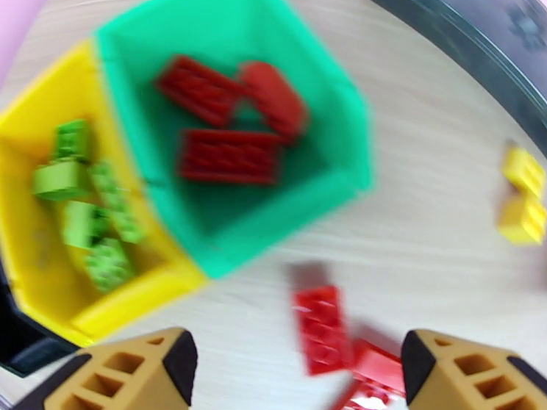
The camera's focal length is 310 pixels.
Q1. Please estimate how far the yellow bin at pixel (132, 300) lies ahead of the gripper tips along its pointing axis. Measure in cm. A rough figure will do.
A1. 6 cm

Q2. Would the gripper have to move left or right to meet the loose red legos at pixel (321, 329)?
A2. right

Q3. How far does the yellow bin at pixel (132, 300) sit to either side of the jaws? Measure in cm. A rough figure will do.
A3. left 10 cm

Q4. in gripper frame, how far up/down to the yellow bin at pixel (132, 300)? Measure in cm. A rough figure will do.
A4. down 5 cm

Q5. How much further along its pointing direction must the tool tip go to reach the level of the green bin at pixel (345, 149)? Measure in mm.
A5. 121 mm

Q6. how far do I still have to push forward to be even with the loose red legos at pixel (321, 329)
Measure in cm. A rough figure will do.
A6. 7 cm

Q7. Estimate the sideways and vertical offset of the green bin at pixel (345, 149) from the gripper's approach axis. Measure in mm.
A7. right 28 mm, up 23 mm

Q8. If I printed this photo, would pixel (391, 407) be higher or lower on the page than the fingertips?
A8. lower

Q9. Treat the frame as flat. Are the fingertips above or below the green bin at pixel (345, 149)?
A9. below

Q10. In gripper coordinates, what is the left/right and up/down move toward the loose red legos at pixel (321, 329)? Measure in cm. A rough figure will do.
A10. right 1 cm, down 8 cm

